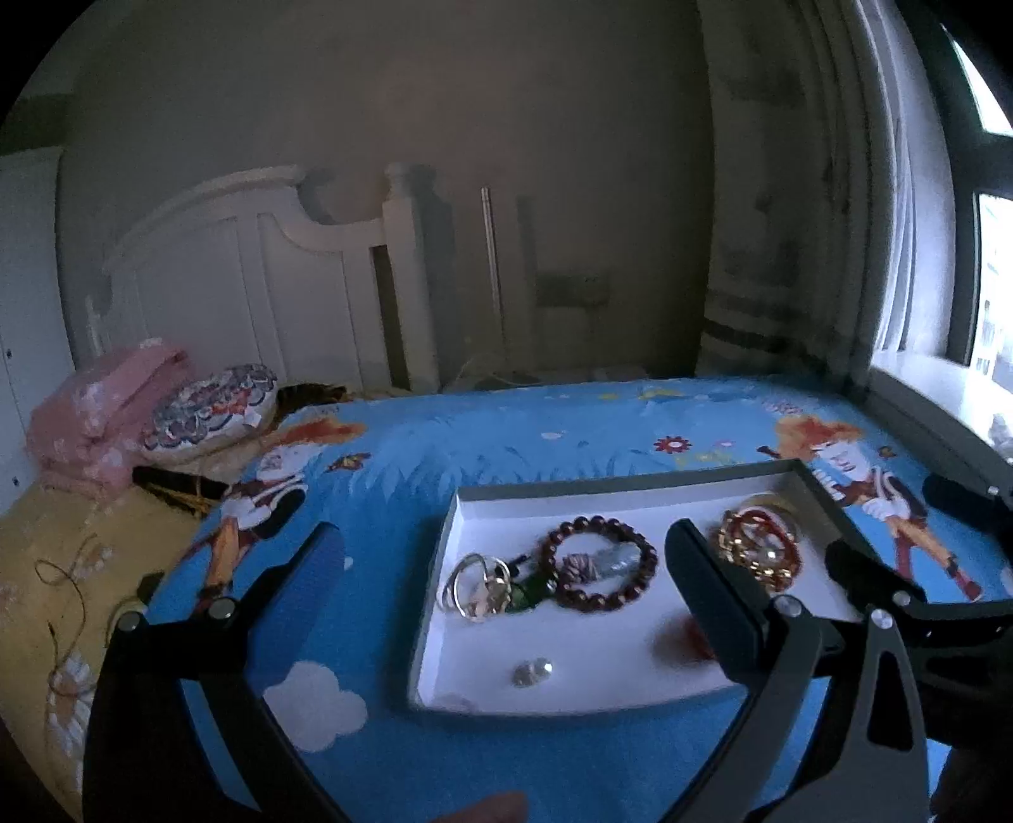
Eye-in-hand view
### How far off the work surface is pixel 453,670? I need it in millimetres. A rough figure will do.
Its height is 0 mm.

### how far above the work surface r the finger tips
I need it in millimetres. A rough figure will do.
The tips are 120 mm up.

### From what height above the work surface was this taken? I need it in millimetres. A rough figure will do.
The camera is at 212 mm.

